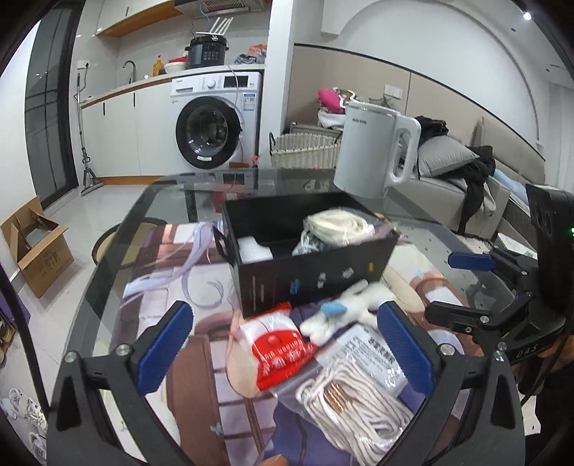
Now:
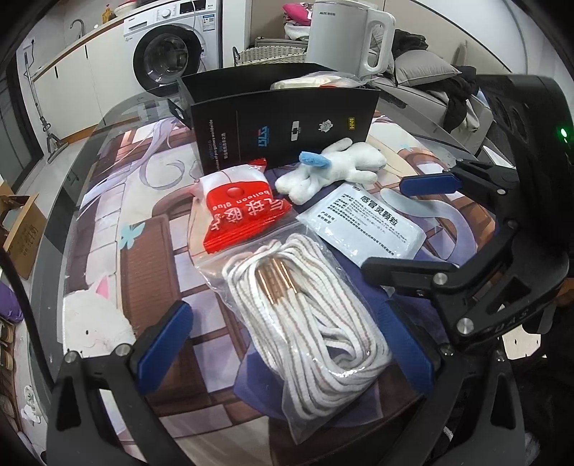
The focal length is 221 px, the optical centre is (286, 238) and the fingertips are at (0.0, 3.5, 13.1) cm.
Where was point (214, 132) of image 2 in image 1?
[255, 284]
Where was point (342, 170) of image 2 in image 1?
[356, 313]
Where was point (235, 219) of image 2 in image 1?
[280, 367]
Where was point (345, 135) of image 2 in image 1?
[363, 276]
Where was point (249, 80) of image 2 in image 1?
[284, 209]
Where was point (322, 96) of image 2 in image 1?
[347, 252]
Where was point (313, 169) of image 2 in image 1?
[332, 316]
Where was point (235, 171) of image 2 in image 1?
[271, 319]
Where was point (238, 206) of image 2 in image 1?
[281, 356]
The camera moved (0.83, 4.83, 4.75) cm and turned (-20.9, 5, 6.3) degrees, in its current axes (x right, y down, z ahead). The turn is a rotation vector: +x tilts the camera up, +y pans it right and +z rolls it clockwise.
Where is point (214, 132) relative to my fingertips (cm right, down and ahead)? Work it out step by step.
In image 1: (255, 284)
Lens distortion: too large to triangulate
Depth ≈ 13.3 cm
Right of the camera ≈ -4.9 cm
Down from the camera ≈ -7.3 cm
Offset = (right, down, depth) - fingertips = (-4.9, -7.3, 13.3) - (0.0, 3.5, 13.1) = (-4.9, -10.8, 0.2) cm
Between the fingers? no
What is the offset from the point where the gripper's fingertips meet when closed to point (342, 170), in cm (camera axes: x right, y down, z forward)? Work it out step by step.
In image 1: (356, 313)
Lens distortion: too large to triangulate
Depth ≈ 17.2 cm
Right of the camera ≈ 4.7 cm
Down from the camera ≈ -5.6 cm
Offset = (right, down, depth) - fingertips = (4.7, -5.6, 17.2) - (0.0, 3.5, 13.1) = (4.7, -9.1, 4.1) cm
Between the fingers? no
